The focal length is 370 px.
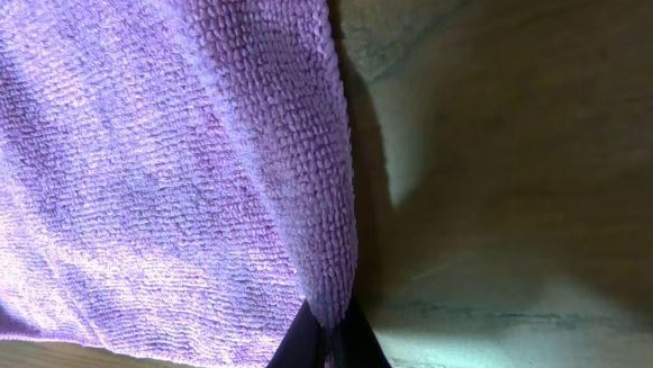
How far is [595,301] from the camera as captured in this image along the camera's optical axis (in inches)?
2.67

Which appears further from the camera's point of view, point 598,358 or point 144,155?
point 144,155

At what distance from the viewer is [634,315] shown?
0.066 m

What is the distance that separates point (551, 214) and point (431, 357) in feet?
0.152

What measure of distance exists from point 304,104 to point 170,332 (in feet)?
0.328

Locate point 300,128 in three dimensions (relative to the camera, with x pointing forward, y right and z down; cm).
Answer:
(7.8, -0.5, -1.2)

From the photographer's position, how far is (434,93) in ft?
0.216

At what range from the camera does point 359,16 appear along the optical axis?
2.68 inches

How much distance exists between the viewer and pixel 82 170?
4.61 inches

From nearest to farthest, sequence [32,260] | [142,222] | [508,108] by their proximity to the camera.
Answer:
[508,108]
[142,222]
[32,260]

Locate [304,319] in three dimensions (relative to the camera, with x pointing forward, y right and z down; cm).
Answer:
(7.5, -0.5, 2.8)

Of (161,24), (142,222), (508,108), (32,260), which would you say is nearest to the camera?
(508,108)

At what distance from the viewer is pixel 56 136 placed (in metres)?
0.118

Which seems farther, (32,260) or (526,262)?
(32,260)

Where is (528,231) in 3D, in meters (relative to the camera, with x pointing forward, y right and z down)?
(0.068, 0.038, 0.009)

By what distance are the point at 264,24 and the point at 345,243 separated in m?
0.050

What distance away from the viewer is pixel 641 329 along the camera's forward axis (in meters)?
0.066

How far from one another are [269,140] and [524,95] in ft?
0.167

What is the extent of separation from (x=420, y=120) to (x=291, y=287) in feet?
0.183

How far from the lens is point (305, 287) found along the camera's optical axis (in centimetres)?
8.8

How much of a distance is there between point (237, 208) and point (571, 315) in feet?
0.257

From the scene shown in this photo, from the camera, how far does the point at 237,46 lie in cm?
7.8

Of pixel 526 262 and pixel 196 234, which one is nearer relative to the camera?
pixel 526 262
